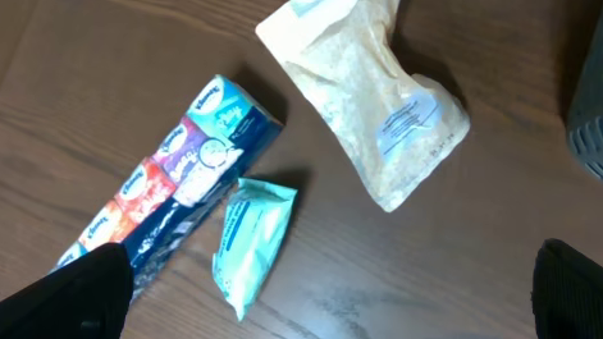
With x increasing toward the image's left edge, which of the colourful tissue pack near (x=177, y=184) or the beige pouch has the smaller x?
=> The beige pouch
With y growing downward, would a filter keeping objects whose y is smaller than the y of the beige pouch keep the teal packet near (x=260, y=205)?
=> No
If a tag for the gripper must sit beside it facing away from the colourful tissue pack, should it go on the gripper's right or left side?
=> Right
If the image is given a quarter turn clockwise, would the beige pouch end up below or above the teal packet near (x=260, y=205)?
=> Below
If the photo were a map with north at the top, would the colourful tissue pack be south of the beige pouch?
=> Yes
